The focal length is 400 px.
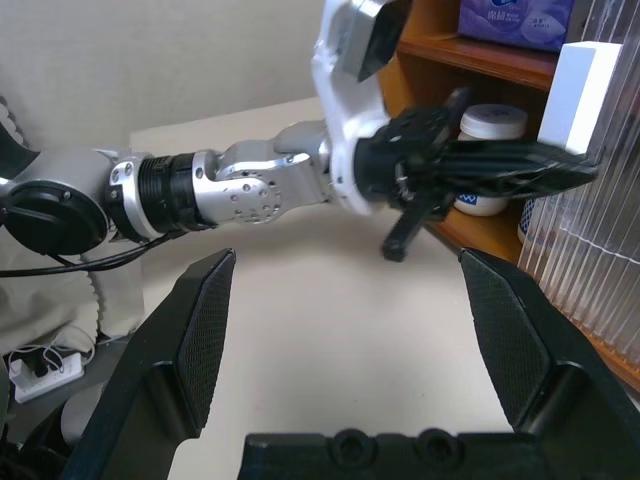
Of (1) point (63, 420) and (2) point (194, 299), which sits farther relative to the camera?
(1) point (63, 420)

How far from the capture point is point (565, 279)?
0.26 metres

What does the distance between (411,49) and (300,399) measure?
0.30m

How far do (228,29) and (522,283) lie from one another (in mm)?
952

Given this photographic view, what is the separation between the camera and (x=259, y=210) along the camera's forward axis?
0.916 ft

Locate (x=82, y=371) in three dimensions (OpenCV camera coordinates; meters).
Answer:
(-0.593, 0.341, 0.996)

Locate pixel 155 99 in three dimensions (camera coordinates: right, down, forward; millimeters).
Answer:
(-364, -319, 898)

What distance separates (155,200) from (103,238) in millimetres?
45

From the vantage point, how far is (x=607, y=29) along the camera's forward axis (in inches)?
7.40

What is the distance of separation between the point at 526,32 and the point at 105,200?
316 mm

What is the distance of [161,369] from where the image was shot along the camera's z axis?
0.221ft

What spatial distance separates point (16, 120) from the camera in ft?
2.71

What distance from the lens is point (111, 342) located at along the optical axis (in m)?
1.09

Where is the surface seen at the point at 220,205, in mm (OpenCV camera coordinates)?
(-65, -23, 274)

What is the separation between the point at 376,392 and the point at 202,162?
0.640ft

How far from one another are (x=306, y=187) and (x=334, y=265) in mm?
119

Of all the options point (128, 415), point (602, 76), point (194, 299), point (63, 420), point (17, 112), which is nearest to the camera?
point (128, 415)

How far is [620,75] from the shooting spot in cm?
19.0

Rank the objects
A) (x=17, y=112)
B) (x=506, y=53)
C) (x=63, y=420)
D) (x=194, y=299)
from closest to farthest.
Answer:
(x=194, y=299)
(x=506, y=53)
(x=63, y=420)
(x=17, y=112)

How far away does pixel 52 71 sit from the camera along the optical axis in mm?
807

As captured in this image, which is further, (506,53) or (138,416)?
(506,53)

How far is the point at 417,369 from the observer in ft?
0.90
